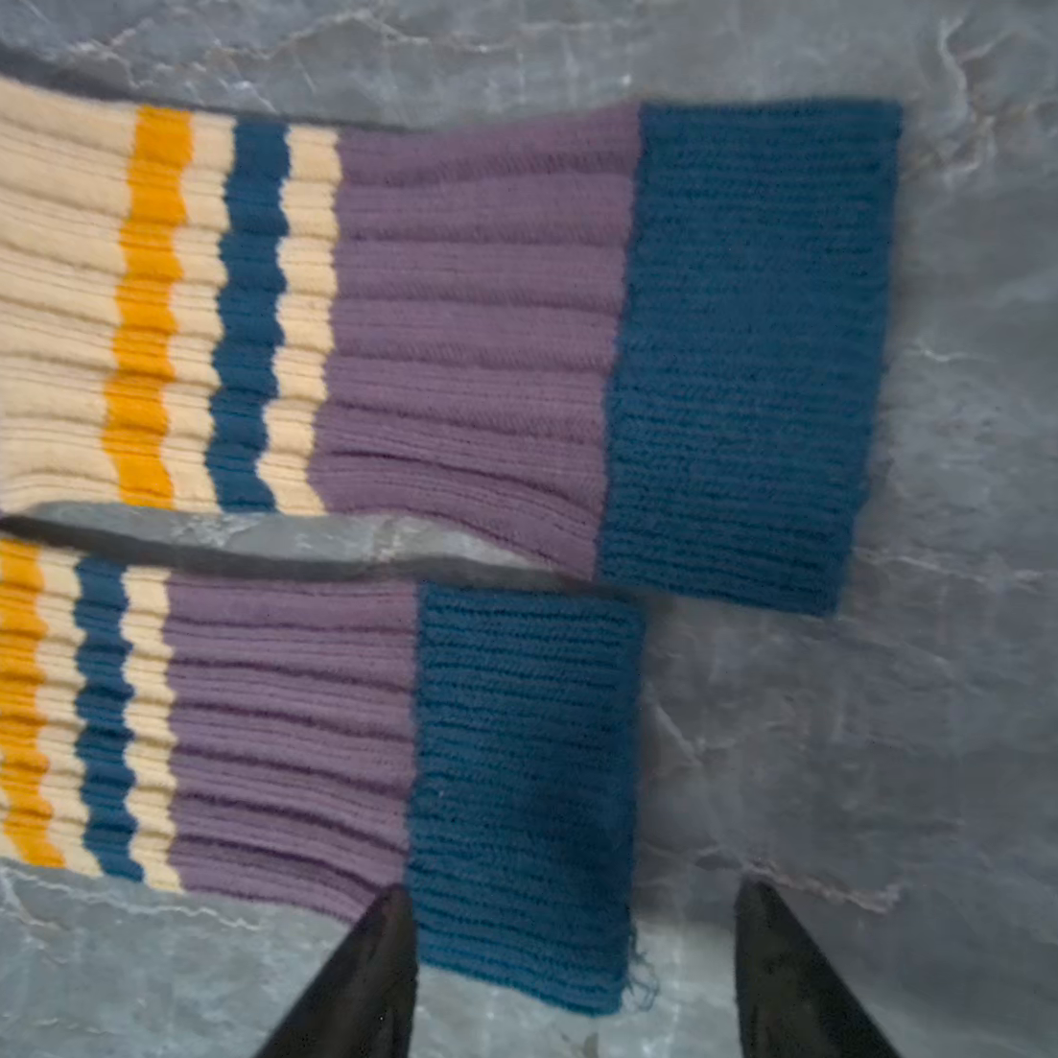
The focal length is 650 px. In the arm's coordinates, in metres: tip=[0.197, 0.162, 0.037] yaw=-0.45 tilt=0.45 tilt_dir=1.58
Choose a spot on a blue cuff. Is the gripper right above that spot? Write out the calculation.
Blue cuff: pixel (521, 797)
Spot straight below the gripper: (600, 848)
Offset right in the image ~ -0.016 m
Offset up in the image ~ 0.007 m
Image right, in the arm's axes = (cos(yaw), sin(yaw)) = (cos(-0.45), sin(-0.45)) = (0.900, -0.435)
Image up, in the arm's axes = (-sin(yaw), cos(yaw)) = (0.435, 0.900)
Move = offset right * image right + offset up * image up = -0.016 * (0.900, -0.435) + 0.007 * (0.435, 0.900) = (-0.011, 0.013) m
Target = tip + move = (0.197, 0.162) + (-0.011, 0.013) = (0.186, 0.175) m
Length of the move = sqrt((-0.011)**2 + 0.013**2) = 0.017 m
Lined up (within 0.02 m)? 0.017 < 0.02, so yes
